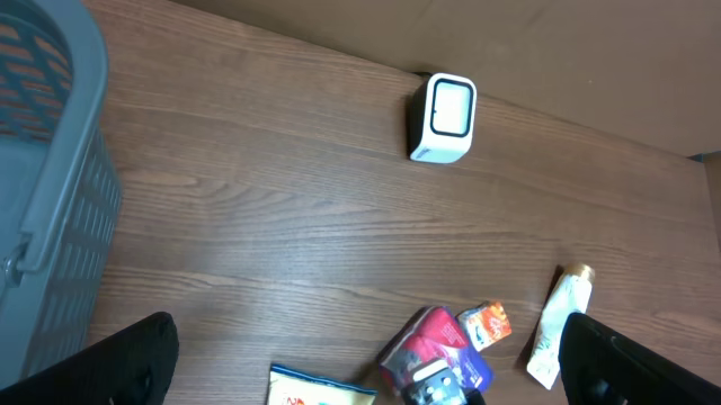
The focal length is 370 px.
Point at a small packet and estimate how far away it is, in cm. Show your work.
Position in the image: (484, 322)
Edges: (477, 307), (494, 341)
Apparent span = sqrt((494 - 477)**2 + (341 - 307)**2) = 38 px
Physical span ~ 5.8 cm
Depth = focal length * physical span / apparent span = 370 * 5.8 / 38 = 56.5 cm
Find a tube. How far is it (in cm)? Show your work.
Position in the image: (569, 298)
Edges: (535, 377), (584, 265)
Apparent span = sqrt((584 - 535)**2 + (377 - 265)**2) = 122 px
Physical span ~ 21.7 cm
Depth = focal length * physical span / apparent span = 370 * 21.7 / 122 = 65.8 cm
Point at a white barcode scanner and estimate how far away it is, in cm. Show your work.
Position in the image: (442, 111)
Edges: (436, 162), (446, 73)
Apparent span = sqrt((446 - 436)**2 + (162 - 73)**2) = 90 px
Physical span ~ 13.6 cm
Depth = focal length * physical span / apparent span = 370 * 13.6 / 90 = 55.9 cm
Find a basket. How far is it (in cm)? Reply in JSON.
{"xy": [59, 176], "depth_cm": 20.1}
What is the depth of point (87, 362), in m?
0.068
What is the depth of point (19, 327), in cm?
19.8
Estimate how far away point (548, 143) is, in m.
0.739
